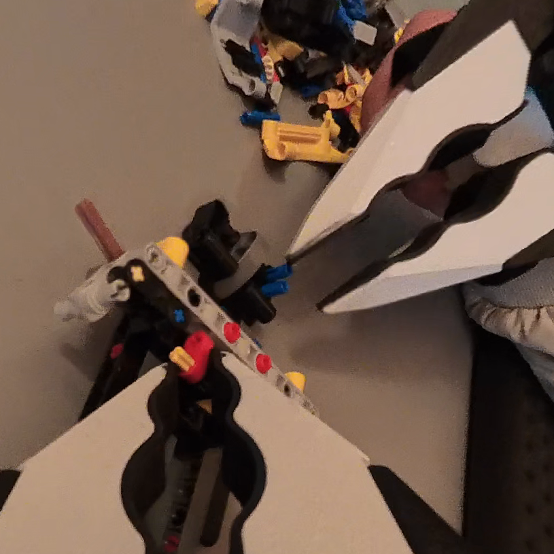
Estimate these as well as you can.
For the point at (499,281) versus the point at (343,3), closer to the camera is the point at (499,281).
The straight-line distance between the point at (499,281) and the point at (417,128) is 8.1 centimeters.
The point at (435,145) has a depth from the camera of 20.9 centimeters.
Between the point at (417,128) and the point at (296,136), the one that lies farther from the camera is the point at (296,136).
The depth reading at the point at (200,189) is 23.6 centimeters.
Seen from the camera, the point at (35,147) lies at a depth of 18.1 centimeters.
